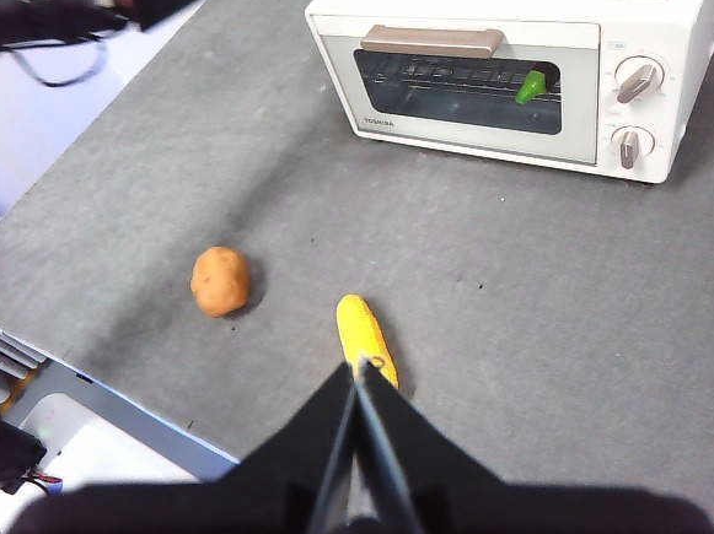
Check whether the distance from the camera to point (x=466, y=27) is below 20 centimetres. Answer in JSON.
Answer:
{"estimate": false}
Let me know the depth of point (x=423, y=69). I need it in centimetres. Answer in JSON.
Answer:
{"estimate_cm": 59.7}
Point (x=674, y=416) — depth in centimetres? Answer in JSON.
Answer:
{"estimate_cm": 44.1}
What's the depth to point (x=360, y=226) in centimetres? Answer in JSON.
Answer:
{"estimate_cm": 65.6}
